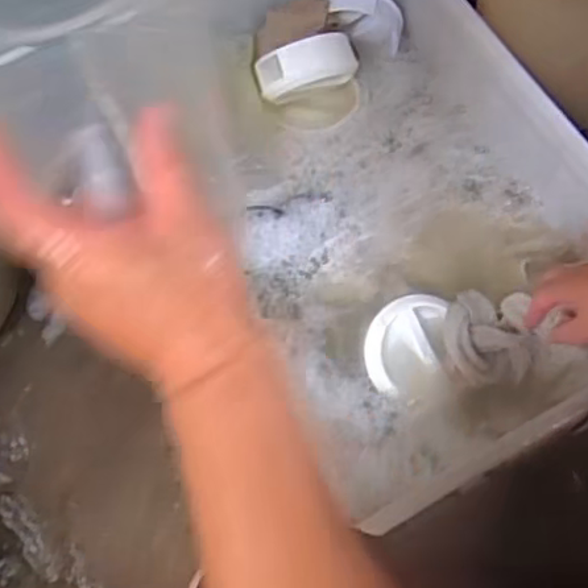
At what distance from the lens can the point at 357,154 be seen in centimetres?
96.1

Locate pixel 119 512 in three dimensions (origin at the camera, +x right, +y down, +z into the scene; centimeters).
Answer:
(-18.7, 23.6, 87.1)

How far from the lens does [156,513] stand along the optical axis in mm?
866

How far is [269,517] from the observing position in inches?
12.27

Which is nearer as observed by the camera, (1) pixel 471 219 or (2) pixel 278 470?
(2) pixel 278 470

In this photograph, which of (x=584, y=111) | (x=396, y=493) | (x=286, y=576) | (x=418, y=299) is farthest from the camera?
(x=584, y=111)

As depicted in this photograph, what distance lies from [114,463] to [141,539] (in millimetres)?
90

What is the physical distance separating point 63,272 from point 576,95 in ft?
2.61

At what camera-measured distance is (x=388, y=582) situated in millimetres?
312

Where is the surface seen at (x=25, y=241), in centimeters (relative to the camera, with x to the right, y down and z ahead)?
(-10.7, -2.1, 31.8)

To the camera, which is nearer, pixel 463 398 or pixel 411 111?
pixel 463 398

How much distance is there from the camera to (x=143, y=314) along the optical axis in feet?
1.07

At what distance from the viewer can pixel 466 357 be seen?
2.630 ft

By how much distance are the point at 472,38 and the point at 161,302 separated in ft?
2.41

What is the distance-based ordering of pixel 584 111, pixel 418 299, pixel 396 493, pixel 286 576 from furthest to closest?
pixel 584 111 > pixel 418 299 > pixel 396 493 > pixel 286 576

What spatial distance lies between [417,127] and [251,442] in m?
0.73

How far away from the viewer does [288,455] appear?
12.78 inches

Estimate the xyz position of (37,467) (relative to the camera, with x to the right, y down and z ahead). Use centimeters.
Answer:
(-28.3, 19.2, 89.6)

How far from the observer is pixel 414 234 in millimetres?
906

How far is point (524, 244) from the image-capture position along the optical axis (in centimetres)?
89.6

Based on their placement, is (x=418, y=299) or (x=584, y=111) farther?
(x=584, y=111)

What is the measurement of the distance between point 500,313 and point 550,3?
1.125 feet

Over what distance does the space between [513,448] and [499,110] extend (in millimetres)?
435
